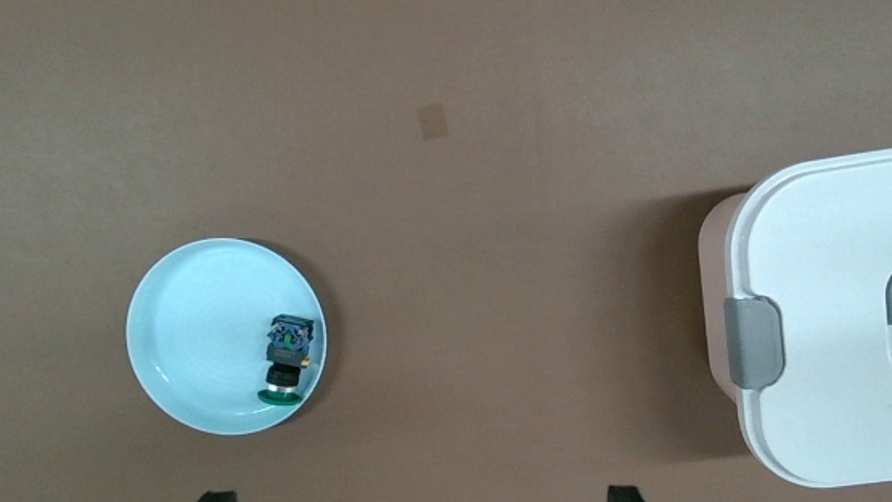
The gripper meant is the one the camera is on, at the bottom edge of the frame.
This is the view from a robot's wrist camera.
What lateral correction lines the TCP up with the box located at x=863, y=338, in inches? 11.4 right
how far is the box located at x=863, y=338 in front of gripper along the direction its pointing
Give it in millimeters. 270
